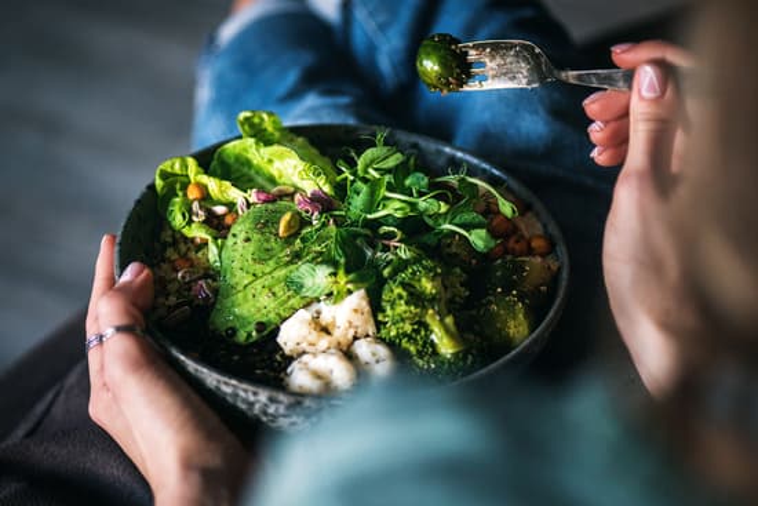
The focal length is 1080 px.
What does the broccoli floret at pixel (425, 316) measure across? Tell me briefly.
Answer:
Approximately 1.9 inches.
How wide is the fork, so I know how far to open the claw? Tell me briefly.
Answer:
0.8 inches or so.
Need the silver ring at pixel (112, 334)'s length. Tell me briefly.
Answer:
Around 1.0 inches long.
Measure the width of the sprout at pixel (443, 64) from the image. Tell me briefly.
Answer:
Best guess: 1.1 inches.
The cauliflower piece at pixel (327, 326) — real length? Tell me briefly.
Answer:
around 1.6 inches
